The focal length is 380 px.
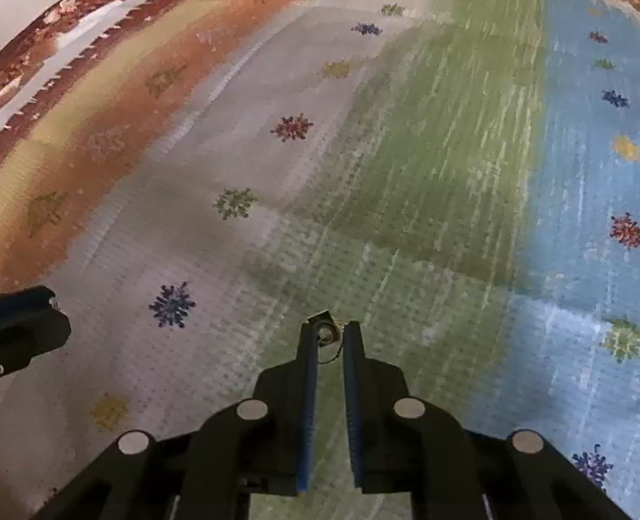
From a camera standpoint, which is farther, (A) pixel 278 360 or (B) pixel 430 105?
(B) pixel 430 105

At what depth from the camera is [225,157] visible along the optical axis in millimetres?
205

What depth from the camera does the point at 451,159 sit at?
0.182 metres

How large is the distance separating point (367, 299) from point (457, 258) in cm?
4.3

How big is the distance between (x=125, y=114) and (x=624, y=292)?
1.098ft

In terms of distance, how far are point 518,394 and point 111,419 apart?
170mm

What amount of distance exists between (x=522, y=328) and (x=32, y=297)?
0.688 feet

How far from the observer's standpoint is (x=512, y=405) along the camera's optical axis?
124mm

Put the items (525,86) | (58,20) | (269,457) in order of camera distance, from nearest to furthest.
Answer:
(269,457) < (525,86) < (58,20)

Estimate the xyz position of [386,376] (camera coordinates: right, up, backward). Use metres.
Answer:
(0.017, -0.030, -0.095)

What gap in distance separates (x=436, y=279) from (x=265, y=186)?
0.315ft

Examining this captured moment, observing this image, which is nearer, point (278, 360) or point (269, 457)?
point (269, 457)

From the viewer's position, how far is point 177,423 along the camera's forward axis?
0.139 m

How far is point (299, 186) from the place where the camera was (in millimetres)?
187

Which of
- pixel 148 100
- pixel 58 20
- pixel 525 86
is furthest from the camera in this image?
pixel 58 20

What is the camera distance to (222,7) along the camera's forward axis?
12.66 inches

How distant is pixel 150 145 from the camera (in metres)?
0.222

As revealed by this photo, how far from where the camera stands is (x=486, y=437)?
73mm

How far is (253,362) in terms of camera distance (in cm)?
14.8

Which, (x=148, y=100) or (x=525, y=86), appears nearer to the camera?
(x=525, y=86)

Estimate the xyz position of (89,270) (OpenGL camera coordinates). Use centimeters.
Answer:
(-12.5, -0.7, -18.1)

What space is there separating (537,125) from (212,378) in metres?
0.216

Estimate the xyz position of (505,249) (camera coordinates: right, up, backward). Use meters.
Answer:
(0.082, 0.004, -0.155)
